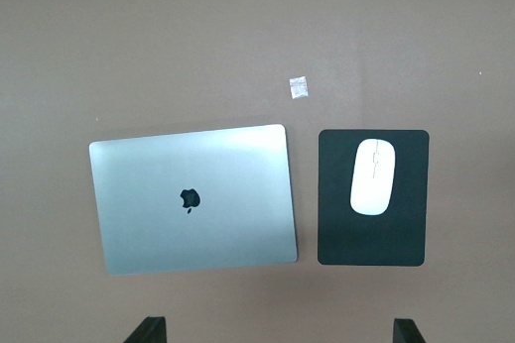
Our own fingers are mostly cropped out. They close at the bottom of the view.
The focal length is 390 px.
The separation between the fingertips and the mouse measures 435 mm.
